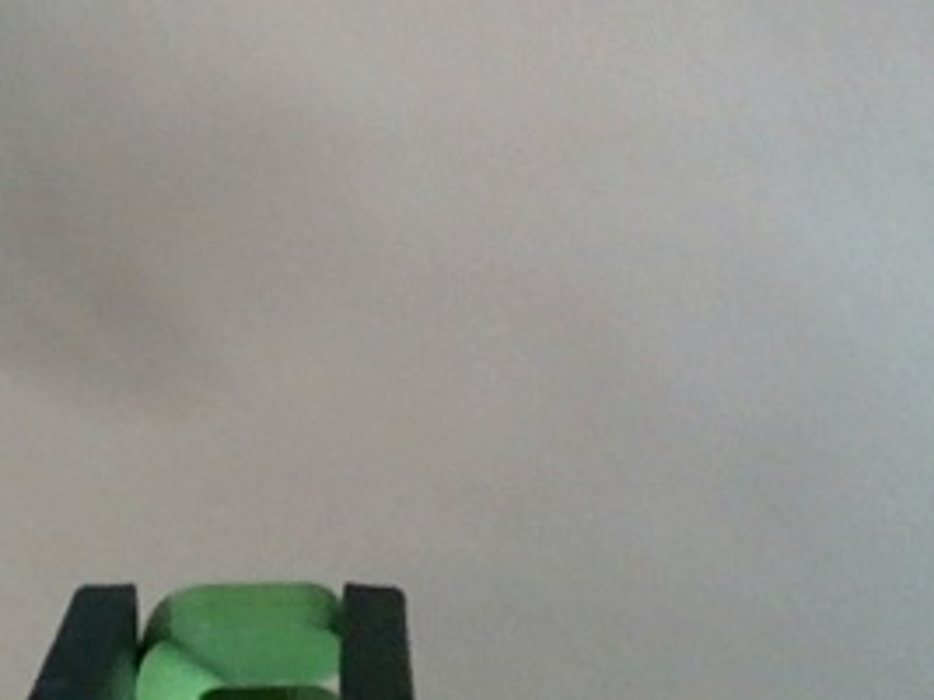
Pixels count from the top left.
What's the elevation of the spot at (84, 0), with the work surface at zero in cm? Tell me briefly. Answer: Its height is 0.0 centimeters.
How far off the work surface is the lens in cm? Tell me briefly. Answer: The camera is at 21.9 centimeters.
